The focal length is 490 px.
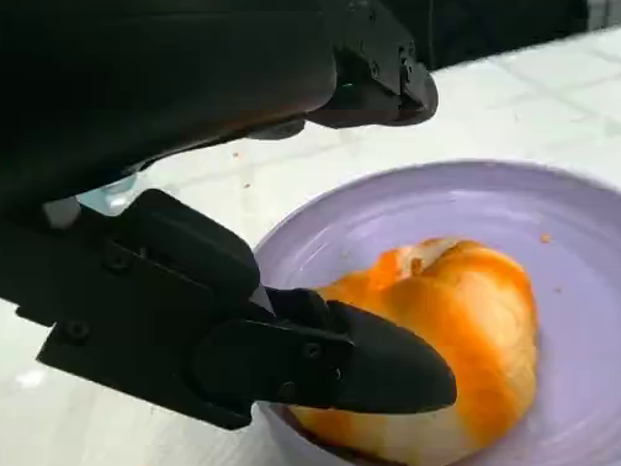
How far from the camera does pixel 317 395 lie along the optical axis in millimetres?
103

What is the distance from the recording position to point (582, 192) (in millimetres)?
246

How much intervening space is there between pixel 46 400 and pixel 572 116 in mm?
407

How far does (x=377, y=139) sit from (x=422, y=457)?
30.7 cm

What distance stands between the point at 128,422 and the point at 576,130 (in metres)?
0.357

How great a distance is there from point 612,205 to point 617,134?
0.144 metres

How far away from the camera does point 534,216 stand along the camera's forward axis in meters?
0.260

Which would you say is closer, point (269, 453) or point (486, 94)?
point (269, 453)

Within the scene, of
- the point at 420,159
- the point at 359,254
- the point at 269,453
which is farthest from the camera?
the point at 420,159

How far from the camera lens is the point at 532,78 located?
46.0 centimetres

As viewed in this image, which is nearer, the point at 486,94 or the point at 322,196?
the point at 322,196

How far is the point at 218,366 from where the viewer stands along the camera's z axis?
0.095 meters

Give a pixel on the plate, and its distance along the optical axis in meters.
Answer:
(616,303), 0.204 meters

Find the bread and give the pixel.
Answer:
(455,339)

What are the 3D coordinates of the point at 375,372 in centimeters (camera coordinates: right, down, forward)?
(1.4, 3.1, 10.7)

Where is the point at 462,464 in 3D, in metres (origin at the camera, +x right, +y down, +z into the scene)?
(0.051, 0.078, 0.159)

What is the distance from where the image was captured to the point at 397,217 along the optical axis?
28.6 cm

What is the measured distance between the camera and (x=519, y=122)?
389 mm

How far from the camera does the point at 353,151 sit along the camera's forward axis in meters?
0.406
